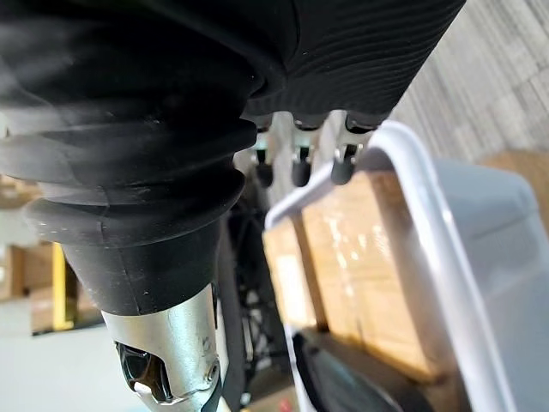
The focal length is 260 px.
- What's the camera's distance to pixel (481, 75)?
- 57.2 cm
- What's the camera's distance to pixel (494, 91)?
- 55.3 cm
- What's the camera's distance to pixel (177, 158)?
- 5.0 cm
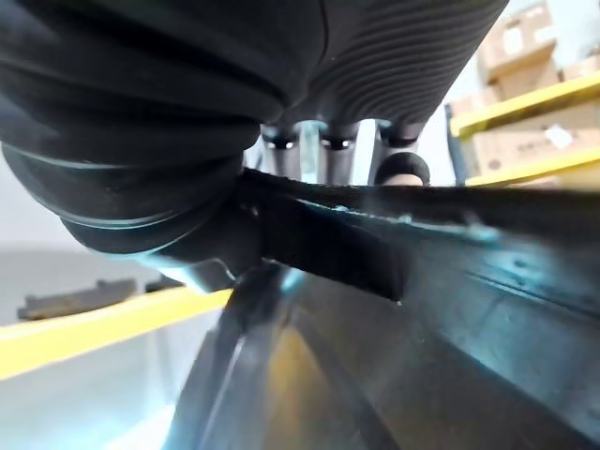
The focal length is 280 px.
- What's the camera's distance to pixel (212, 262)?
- 7.4 cm
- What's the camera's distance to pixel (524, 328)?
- 4.9 cm
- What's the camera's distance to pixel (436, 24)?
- 5.3 cm
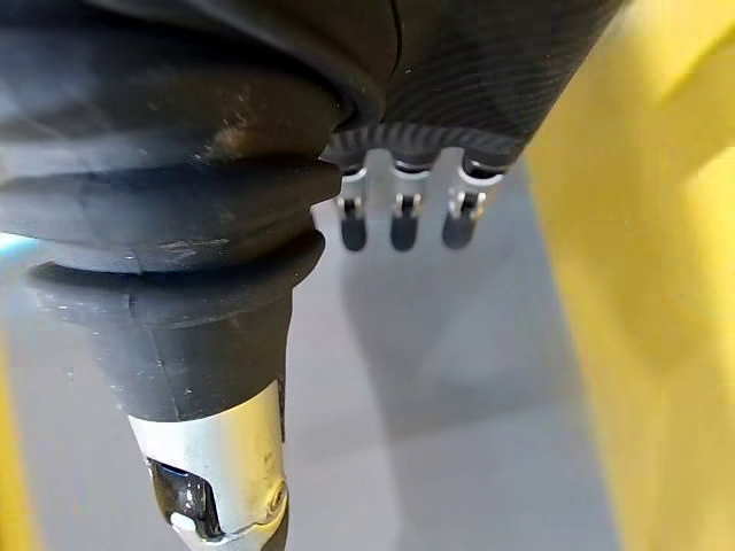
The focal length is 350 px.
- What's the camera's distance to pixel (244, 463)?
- 7.4 cm
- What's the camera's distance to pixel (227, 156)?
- 4.5 cm
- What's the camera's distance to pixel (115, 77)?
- 3.6 cm
